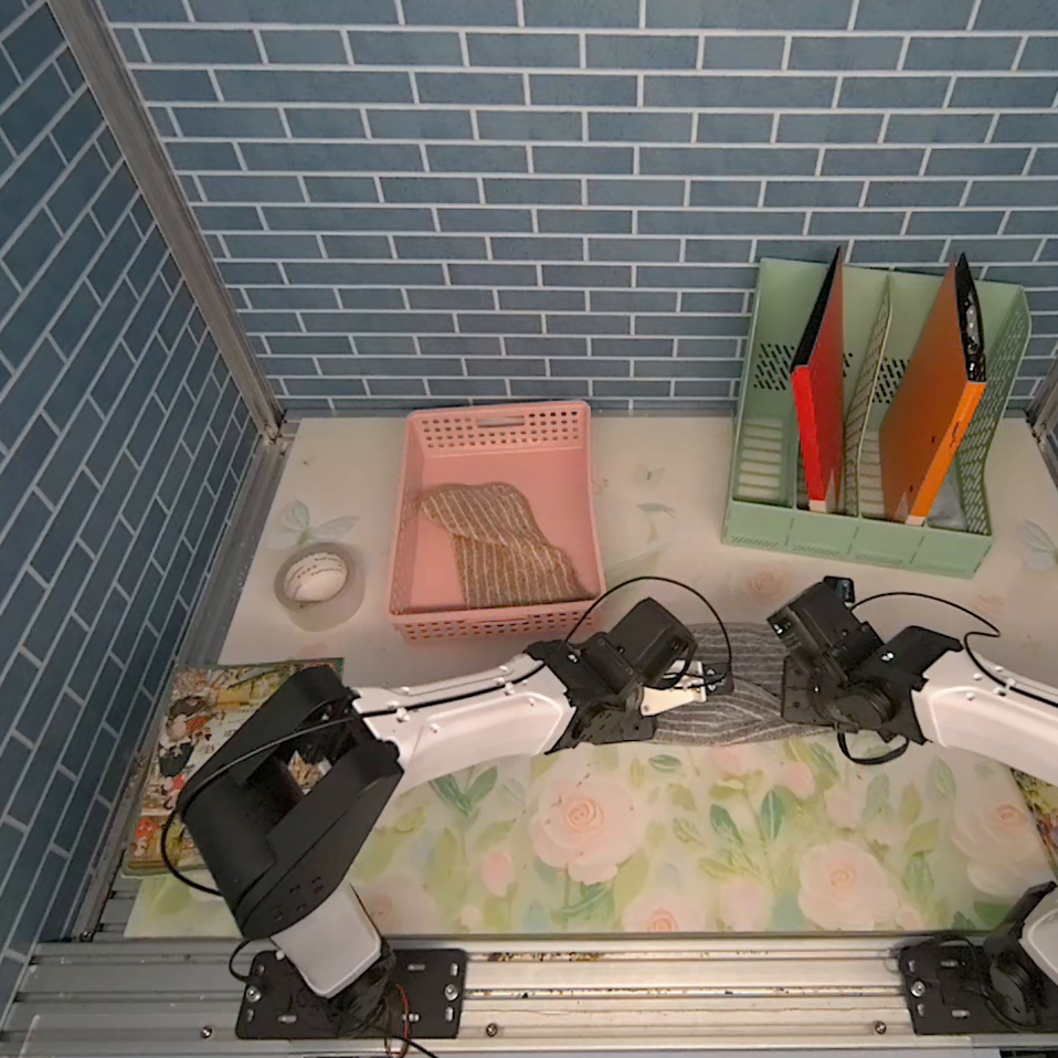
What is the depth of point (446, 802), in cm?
86.8
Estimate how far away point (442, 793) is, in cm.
87.5
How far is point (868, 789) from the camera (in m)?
0.875
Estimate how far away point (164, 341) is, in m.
0.995
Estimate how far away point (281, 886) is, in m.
0.436
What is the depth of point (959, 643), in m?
0.625
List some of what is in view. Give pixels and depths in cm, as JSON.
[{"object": "red folder", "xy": [822, 380], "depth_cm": 88.9}, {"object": "green file organizer rack", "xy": [765, 507], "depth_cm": 102.8}, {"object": "orange folder", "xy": [935, 401], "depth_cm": 84.8}, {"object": "aluminium rail frame", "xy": [571, 1036], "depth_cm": 74.5}, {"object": "clear tape roll", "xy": [319, 582], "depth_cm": 103.7}]
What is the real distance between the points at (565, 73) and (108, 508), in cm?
68.4
